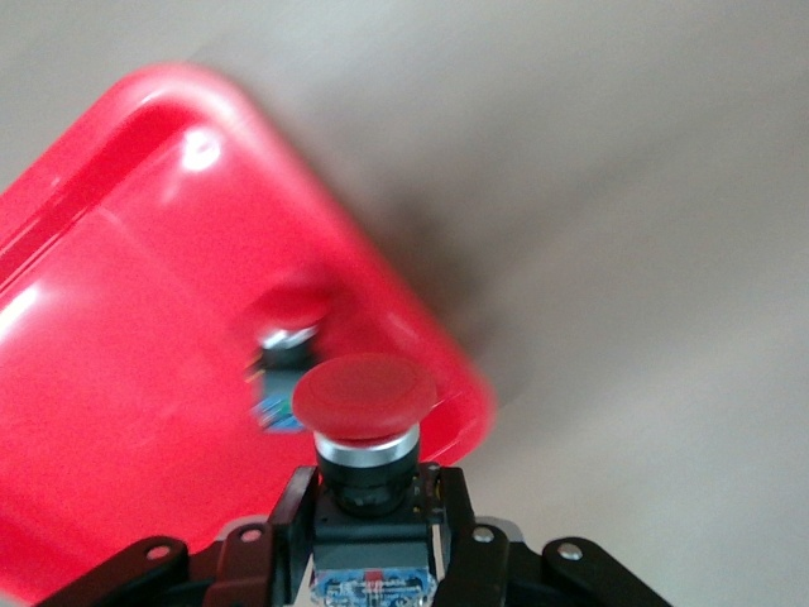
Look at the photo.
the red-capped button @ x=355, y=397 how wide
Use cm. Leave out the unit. 3.8
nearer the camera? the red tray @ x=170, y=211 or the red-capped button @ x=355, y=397 red-capped button
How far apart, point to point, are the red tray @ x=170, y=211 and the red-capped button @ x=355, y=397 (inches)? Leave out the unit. 7.2
